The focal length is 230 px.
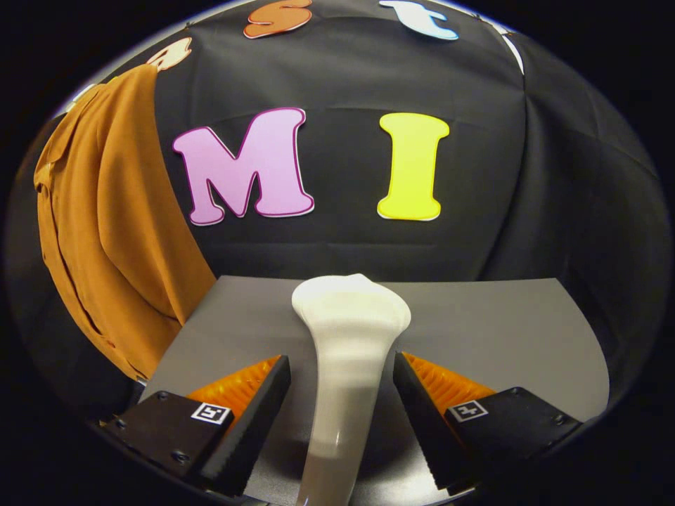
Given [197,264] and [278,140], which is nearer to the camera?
[197,264]

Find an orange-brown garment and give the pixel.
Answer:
(112, 232)

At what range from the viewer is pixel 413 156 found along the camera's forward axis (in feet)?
1.599

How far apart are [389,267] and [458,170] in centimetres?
38.5

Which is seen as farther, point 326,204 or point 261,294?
point 326,204

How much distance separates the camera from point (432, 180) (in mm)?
522

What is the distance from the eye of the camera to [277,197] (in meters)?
0.574

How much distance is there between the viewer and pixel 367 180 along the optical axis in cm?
53.3

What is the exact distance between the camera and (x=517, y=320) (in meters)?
0.189

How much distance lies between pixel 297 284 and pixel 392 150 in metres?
0.419

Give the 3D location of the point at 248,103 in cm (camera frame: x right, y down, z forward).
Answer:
(-21.6, -41.6, 41.0)

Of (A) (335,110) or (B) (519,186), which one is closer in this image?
(A) (335,110)

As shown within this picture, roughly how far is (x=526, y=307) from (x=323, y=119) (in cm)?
54.9

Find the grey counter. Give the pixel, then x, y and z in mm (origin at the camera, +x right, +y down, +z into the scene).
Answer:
(505,337), at (175, 99, 176)

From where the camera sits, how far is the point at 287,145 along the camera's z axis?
48.4cm

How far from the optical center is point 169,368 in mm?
166

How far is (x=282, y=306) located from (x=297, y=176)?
0.406 metres

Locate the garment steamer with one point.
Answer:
(344, 351)

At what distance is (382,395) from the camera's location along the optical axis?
5.96 inches

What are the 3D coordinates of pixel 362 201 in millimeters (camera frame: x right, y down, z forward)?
(62, -150, 567)
